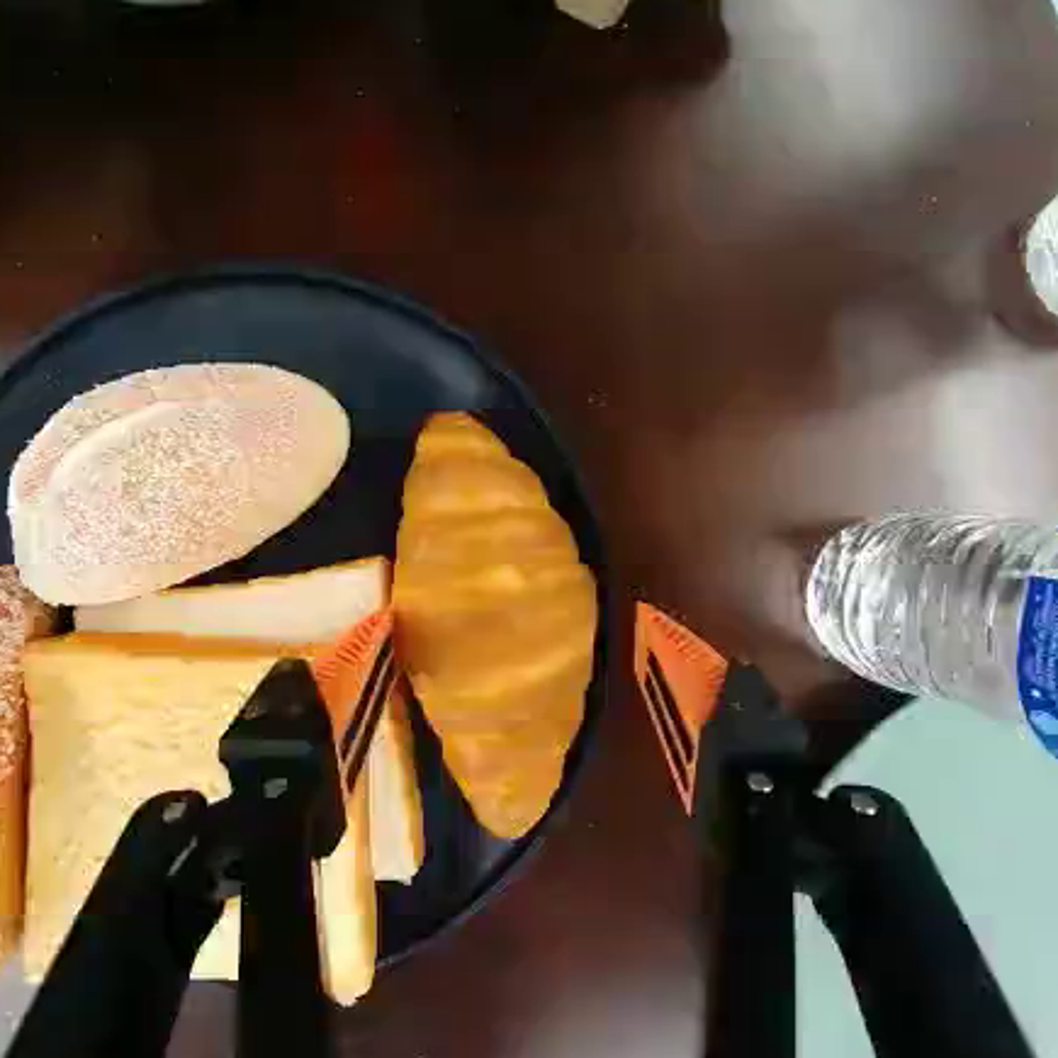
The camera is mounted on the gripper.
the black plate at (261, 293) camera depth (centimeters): 21
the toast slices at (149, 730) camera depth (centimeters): 18
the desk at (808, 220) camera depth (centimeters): 23
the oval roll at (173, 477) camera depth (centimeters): 17
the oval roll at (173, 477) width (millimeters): 63
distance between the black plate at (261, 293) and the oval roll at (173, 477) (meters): 0.08
